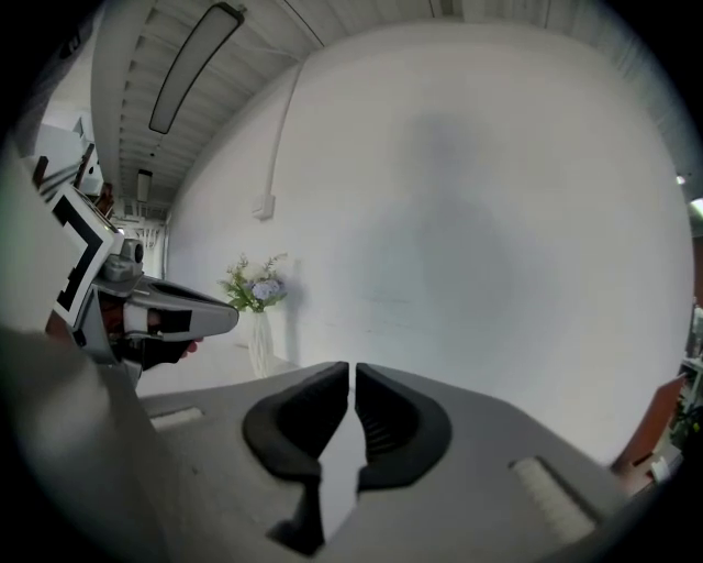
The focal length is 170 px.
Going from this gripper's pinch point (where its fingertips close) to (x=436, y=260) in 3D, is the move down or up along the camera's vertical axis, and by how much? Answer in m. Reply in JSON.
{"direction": "up", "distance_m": 0.099}

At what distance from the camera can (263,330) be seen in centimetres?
41.5

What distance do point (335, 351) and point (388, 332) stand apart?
0.556 ft

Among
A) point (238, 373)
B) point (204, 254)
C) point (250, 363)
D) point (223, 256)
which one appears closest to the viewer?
point (238, 373)

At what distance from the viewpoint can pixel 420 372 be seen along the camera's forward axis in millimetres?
353

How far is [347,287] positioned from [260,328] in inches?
10.51

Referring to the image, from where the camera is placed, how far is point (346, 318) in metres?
0.437

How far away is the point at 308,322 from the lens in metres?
0.494

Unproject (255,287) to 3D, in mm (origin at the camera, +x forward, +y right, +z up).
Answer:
(367, -243, -16)

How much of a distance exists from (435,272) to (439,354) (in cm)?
18.8

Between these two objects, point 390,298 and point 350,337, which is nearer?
point 390,298

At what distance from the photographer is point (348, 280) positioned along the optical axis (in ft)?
1.421

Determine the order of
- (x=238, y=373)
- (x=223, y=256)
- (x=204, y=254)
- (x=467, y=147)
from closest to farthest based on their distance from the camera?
(x=467, y=147) → (x=238, y=373) → (x=223, y=256) → (x=204, y=254)

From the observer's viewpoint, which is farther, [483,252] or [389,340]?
[389,340]

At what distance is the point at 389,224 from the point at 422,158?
19.1cm

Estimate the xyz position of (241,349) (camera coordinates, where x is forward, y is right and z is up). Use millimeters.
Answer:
(581, -476, -285)

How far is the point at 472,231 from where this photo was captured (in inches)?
11.93

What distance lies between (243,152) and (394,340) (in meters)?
1.179

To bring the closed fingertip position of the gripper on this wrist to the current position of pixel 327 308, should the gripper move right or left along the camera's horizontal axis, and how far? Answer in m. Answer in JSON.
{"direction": "left", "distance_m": 0.071}

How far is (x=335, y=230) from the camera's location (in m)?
0.445

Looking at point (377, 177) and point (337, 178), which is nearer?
point (377, 177)

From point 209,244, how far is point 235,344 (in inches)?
25.80

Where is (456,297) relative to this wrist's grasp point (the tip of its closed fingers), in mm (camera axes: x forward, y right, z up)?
(216, 225, 17)

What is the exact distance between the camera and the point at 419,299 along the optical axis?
35.8cm

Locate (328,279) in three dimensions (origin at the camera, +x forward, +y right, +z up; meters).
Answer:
(0.459, -0.073, 0.003)

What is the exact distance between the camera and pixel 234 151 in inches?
29.27

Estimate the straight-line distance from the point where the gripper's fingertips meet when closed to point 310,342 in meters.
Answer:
0.431
